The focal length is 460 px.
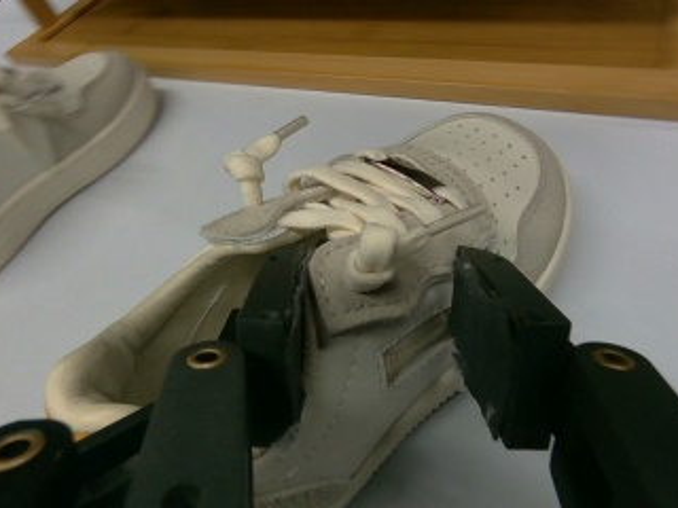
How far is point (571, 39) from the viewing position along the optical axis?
0.711 feet

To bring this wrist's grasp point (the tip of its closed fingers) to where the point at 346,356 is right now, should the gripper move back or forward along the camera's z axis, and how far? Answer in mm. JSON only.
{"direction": "back", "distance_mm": 25}

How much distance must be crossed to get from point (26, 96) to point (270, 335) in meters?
0.216

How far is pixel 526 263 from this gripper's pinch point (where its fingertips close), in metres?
0.043

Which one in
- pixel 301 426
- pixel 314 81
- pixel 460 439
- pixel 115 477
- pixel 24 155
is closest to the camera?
pixel 115 477

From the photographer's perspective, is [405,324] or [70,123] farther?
[70,123]

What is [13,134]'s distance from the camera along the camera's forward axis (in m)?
0.207

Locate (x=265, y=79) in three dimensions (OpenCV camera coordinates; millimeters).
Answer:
(-41, -99, 259)

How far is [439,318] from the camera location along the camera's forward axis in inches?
3.91

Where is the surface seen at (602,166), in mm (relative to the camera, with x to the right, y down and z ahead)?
(102, -34, 176)

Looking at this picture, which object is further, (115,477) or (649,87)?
(649,87)

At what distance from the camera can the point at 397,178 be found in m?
0.115

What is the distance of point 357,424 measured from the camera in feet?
0.291

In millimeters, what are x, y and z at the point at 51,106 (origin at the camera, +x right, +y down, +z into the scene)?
(-138, -71, 220)

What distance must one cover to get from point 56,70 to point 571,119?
259mm

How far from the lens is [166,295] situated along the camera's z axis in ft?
0.345

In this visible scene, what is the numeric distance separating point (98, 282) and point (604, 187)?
20.9 cm

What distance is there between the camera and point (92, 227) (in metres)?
0.223

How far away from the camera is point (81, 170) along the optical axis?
23.7 centimetres

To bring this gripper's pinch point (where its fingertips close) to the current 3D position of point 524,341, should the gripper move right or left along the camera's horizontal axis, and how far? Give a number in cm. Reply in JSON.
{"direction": "right", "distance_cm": 1.9}

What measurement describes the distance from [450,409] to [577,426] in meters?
0.071

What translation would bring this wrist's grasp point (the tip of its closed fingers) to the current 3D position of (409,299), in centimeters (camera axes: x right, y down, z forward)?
(0.5, 0.1, -2.0)

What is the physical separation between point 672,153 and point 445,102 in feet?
0.312

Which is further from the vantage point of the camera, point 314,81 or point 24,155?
point 314,81

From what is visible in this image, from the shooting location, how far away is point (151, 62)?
0.968 ft

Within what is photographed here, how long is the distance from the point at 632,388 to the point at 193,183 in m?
0.205

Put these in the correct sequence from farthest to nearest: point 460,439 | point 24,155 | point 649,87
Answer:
point 24,155 > point 649,87 > point 460,439
